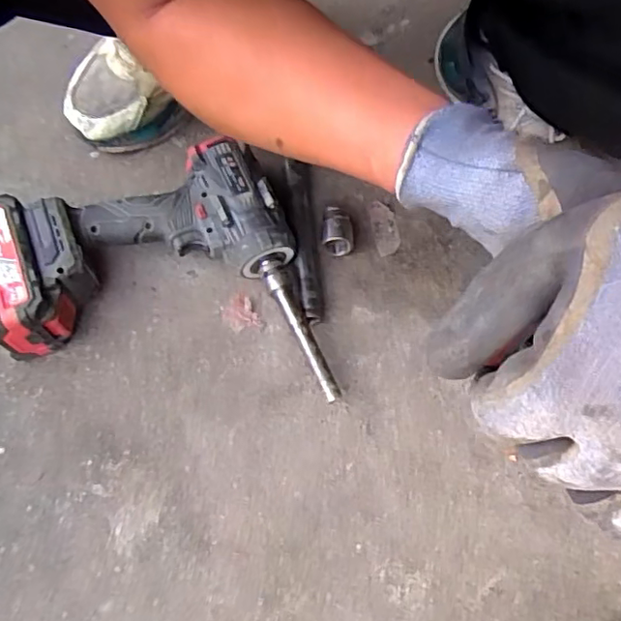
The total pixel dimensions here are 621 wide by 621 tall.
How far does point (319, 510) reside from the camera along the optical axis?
1.489 ft

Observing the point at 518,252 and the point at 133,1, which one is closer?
the point at 518,252

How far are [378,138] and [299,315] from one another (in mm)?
211

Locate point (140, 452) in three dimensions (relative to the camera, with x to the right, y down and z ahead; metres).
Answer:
(-0.135, 0.113, 0.464)

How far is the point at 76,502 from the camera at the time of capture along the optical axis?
447mm

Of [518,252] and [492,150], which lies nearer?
[518,252]

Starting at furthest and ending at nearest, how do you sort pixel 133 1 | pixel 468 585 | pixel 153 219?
pixel 153 219
pixel 468 585
pixel 133 1

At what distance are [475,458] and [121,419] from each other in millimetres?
288

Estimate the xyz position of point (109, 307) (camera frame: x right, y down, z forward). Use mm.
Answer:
(-171, -3, 500)

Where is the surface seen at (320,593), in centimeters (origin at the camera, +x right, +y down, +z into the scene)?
(0.8, 21.1, 43.0)

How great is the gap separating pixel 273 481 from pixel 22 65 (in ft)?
1.497

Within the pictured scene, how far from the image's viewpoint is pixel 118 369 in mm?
484

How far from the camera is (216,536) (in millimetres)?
443

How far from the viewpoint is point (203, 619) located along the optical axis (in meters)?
0.421

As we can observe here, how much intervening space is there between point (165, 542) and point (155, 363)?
0.142 m

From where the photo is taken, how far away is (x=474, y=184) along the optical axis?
0.265 metres

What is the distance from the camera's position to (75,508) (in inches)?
17.56

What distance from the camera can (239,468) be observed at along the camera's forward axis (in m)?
0.463

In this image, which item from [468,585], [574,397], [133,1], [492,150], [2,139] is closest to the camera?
[574,397]

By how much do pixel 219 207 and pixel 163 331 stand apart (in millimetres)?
116

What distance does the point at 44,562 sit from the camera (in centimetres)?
43.1

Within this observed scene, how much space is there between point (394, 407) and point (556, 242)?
0.323 m

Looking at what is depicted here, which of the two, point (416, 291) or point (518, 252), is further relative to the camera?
point (416, 291)
